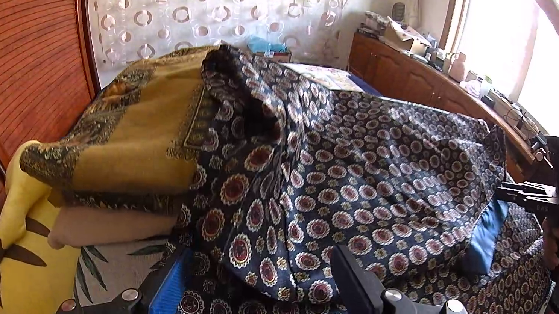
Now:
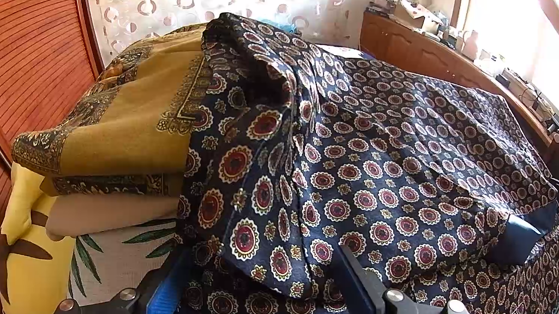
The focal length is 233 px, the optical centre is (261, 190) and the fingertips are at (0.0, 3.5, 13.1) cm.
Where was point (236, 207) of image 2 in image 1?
[235, 224]
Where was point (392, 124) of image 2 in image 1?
[369, 150]
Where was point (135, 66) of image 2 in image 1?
[139, 88]
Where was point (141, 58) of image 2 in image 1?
[143, 79]
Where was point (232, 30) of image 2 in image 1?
[231, 62]
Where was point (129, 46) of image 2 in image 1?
[131, 64]
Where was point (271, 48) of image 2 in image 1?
[265, 82]
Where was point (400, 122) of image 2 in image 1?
[375, 147]
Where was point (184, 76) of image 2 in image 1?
[187, 106]
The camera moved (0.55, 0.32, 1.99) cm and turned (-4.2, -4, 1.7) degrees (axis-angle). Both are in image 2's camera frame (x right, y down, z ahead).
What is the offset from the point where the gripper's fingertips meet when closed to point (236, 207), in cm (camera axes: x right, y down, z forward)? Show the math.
In image 1: (235, 224)
Lens distortion: small
Without the rotation = (235, 224) rotated by (4.2, 4, -1.7) degrees = (252, 207)
Disparity in x = 252 - 236 = 16 px
Pixels from centre = 252 - 261 = -9 px
Depth = (focal length · move right - pixels from centre · move ahead) / disparity = (233 · 0.55 - (-9) · 1.99) / 16 = (128.15 - (-17.91)) / 16 = 146.06 / 16 = 9.1 cm
Right of the camera = (x - centre x) · depth / focal length = (236 - 261) · 9.1 / 233 = -1.0 cm
Down from the camera = (y - centre y) · depth / focal length = (207 - 190) · 9.1 / 233 = 0.7 cm
From the fingertips = (right, down, depth) - fingertips = (-1.0, 0.7, 9.1) - (0.0, 3.5, 13.1) = (-1.0, -2.8, -4.0) cm
Between the fingers? no
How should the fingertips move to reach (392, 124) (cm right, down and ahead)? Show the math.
In image 1: (369, 150)
Lens distortion: too large to triangulate
Depth by eye ≈ 18.2 cm
Right of the camera ≈ 11.9 cm
Down from the camera ≈ -6.0 cm
From the fingertips = (right, down, depth) - fingertips = (11.9, -6.0, 18.2) - (0.0, 3.5, 13.1) = (11.9, -9.5, 5.1) cm
Between the fingers? no
